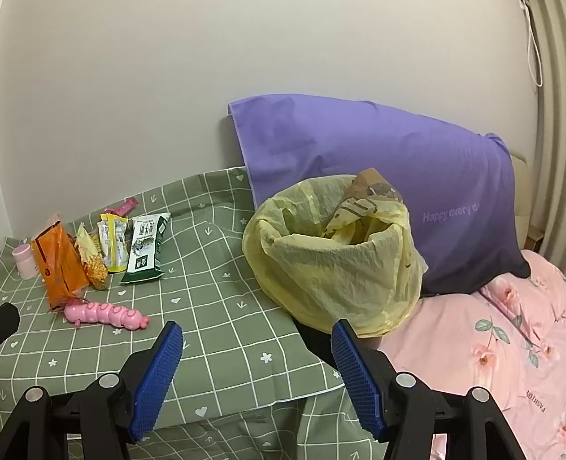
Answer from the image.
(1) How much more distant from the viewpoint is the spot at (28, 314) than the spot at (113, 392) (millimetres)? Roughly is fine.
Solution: Approx. 249 millimetres.
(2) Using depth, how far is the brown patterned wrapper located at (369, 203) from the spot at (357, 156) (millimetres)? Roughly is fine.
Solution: Approx. 237 millimetres.
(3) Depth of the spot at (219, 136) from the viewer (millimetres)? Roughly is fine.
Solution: Approx. 575 millimetres.
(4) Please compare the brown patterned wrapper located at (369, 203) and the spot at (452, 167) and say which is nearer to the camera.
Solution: The brown patterned wrapper located at (369, 203).
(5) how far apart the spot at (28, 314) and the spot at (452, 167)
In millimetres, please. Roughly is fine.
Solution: Approx. 1042 millimetres.
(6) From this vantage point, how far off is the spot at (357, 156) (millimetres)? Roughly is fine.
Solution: Approx. 552 millimetres.
